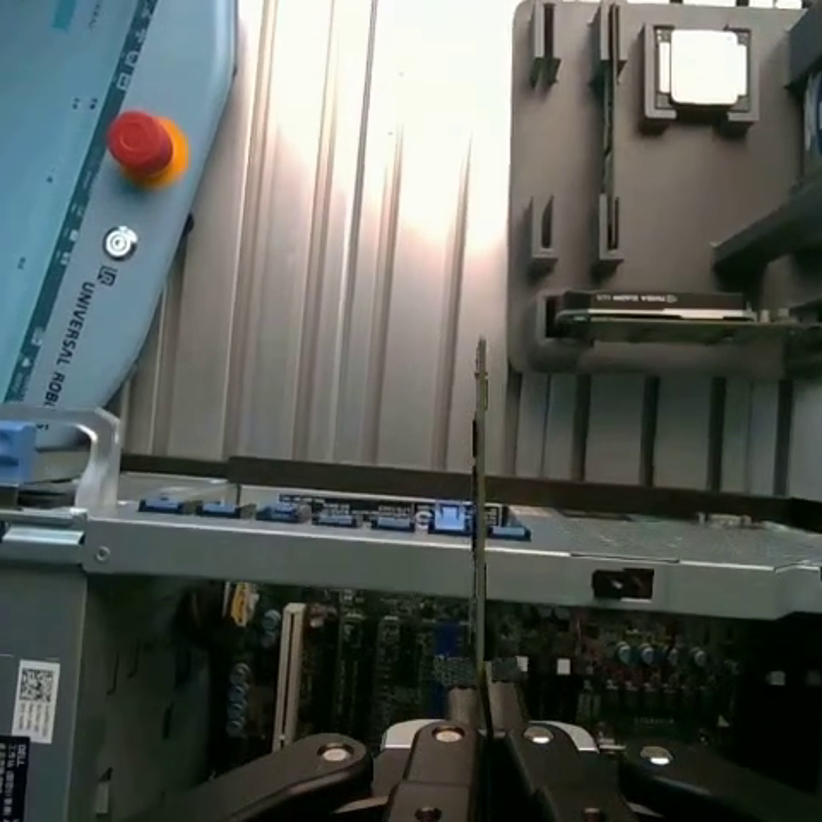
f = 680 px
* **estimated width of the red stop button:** 0.03 meters
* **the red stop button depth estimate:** 0.33 meters
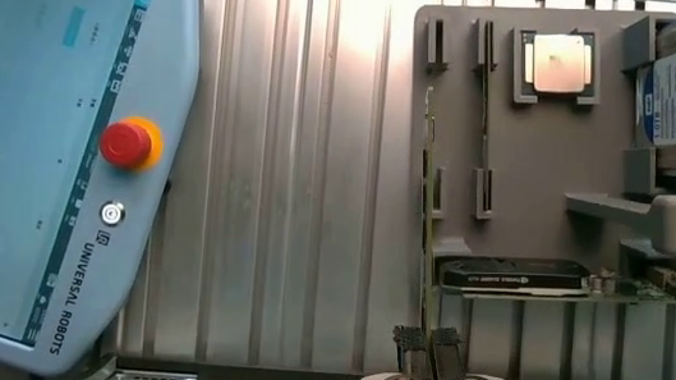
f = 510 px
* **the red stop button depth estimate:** 0.32 meters
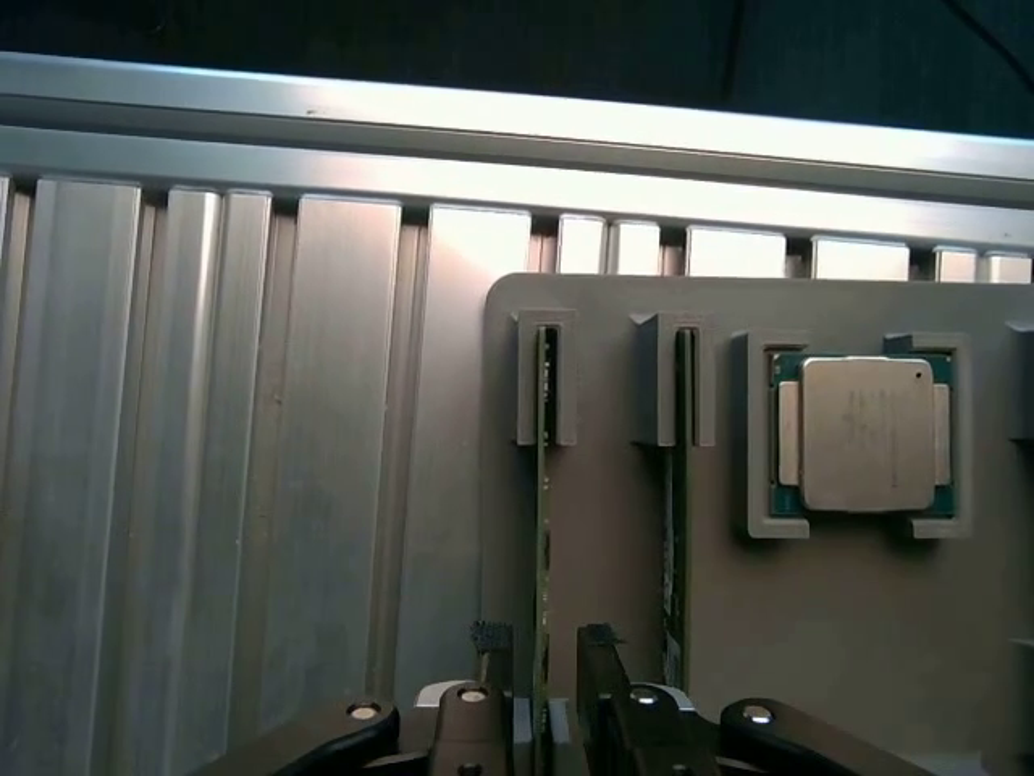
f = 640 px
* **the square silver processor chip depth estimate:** 0.17 meters
